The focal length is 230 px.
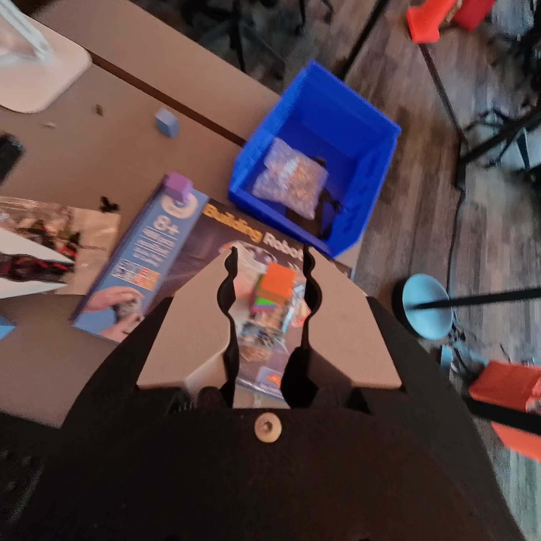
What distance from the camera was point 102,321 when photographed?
0.258 meters

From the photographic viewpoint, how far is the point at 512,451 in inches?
52.14

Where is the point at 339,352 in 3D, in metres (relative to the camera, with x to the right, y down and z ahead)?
(0.021, 0.025, 0.070)

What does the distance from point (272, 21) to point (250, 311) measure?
7.586 feet

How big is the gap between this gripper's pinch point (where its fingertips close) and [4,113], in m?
0.481

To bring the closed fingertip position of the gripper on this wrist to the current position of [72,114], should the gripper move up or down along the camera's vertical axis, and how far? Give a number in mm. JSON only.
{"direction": "up", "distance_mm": 233}

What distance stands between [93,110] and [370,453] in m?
0.542

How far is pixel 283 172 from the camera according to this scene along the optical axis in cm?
38.9

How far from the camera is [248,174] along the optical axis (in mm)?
396

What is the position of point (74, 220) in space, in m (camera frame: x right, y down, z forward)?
(-0.278, -0.071, 0.322)

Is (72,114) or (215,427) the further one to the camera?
(72,114)

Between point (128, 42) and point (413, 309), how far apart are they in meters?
1.545

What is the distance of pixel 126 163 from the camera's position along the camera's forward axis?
368mm

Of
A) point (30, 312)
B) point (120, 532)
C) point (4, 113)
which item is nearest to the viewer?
point (120, 532)

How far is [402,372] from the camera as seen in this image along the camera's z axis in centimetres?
6.5

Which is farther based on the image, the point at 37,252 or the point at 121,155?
the point at 121,155

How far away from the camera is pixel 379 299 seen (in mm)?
1327

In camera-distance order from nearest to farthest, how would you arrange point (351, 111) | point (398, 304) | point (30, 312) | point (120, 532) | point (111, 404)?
point (120, 532), point (111, 404), point (30, 312), point (351, 111), point (398, 304)

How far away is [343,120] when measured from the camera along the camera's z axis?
18.27 inches

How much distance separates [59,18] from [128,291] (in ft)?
1.696

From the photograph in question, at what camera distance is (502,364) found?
1334 mm

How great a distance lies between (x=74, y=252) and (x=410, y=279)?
1.500 m

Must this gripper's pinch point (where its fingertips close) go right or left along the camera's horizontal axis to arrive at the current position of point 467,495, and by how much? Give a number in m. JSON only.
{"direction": "right", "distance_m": 0.036}

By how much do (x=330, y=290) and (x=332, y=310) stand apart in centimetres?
1.2

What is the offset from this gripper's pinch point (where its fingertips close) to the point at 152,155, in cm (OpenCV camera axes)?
(-20.2, -18.0, 23.3)

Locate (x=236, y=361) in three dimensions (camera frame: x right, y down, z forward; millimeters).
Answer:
(-12, 33, 82)

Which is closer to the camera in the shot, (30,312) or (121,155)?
(30,312)
